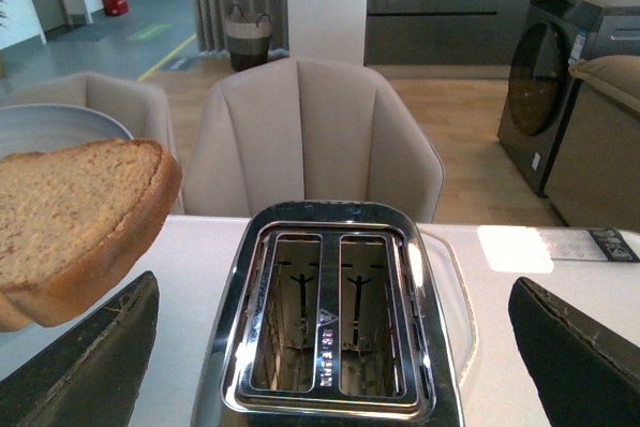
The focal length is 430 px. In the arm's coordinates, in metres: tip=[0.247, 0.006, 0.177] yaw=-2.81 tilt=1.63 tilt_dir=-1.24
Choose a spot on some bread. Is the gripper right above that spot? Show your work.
Bread: at (57, 227)
Spot straight below the gripper: below the image
Gap right in the image ~ -0.117 m
Gap up in the image ~ 0.083 m
Image right, in the arm's axes = (cos(yaw), sin(yaw)) = (cos(-2.81), sin(-2.81)) = (-0.946, -0.326)
Image up, in the arm's axes = (-sin(yaw), cos(yaw)) = (0.326, -0.946)
Move = gap right * image right + gap up * image up = -0.117 * (-0.946, -0.326) + 0.083 * (0.326, -0.946) = (0.138, -0.040) m
Goal = tip + move = (0.247, 0.006) + (0.138, -0.040) = (0.385, -0.034) m
Length of the move = sqrt(0.138**2 + (-0.040)**2) = 0.144 m
Lined up (within 0.02 m)? 0.144 >= 0.02, so no
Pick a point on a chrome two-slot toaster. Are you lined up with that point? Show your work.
Chrome two-slot toaster: at (326, 322)
Spot straight below the gripper: below the image
Gap right in the image ~ 0.006 m
Gap up in the image ~ 0.133 m
Image right, in the arm's axes = (cos(yaw), sin(yaw)) = (cos(-2.81), sin(-2.81)) = (-0.946, -0.326)
Image up, in the arm's axes = (-sin(yaw), cos(yaw)) = (0.326, -0.946)
Move = gap right * image right + gap up * image up = 0.006 * (-0.946, -0.326) + 0.133 * (0.326, -0.946) = (0.038, -0.128) m
Goal = tip + move = (0.247, 0.006) + (0.038, -0.128) = (0.285, -0.122) m
Length of the move = sqrt(0.038**2 + (-0.128)**2) = 0.134 m
Lined up (within 0.02 m)? 0.134 >= 0.02, so no
